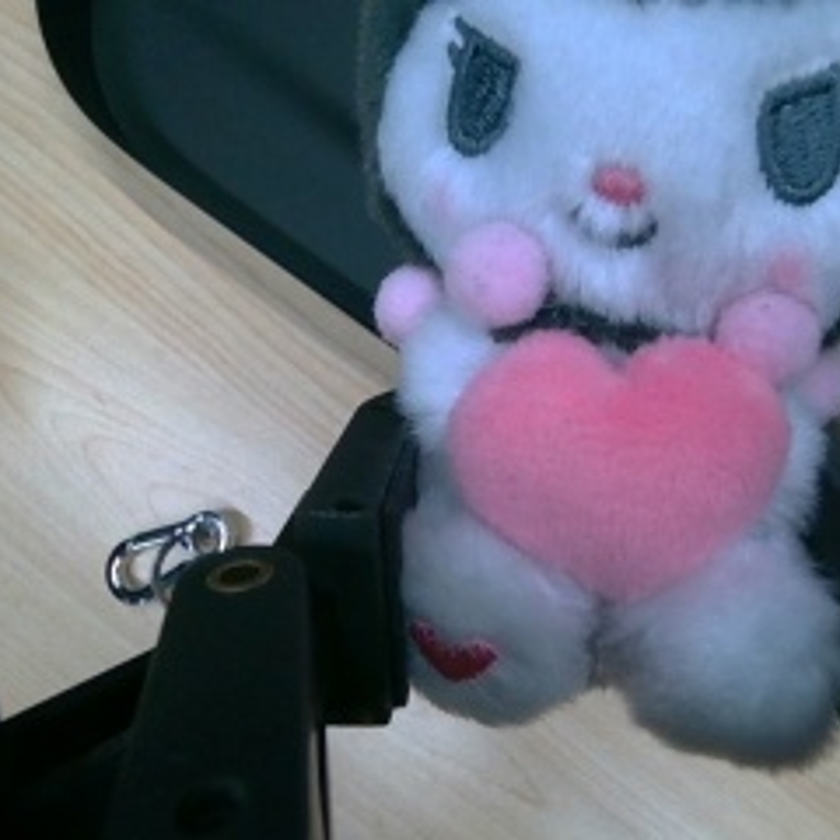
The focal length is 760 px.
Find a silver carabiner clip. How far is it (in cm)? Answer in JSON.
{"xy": [201, 533], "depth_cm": 26.0}
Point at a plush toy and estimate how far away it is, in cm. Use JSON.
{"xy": [663, 271], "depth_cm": 8.0}
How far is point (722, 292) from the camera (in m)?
0.080
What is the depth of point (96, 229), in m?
0.275
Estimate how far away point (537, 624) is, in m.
0.079
